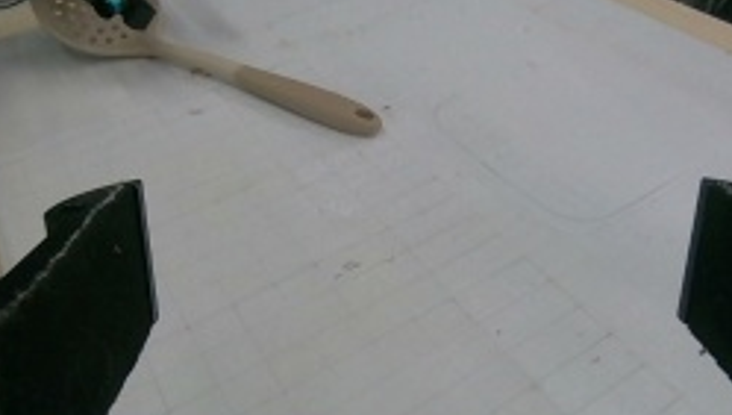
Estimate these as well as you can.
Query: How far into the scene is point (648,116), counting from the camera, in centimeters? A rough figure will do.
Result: 42
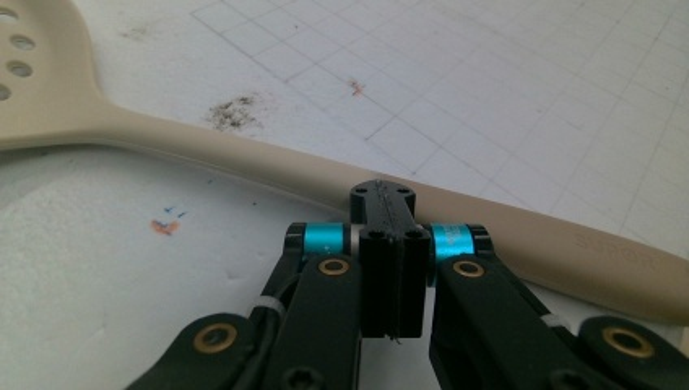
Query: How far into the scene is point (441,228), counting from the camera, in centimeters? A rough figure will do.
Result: 8
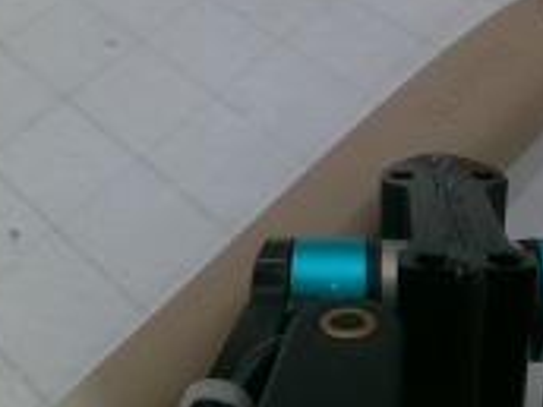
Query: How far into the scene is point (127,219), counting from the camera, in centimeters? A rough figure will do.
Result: 13
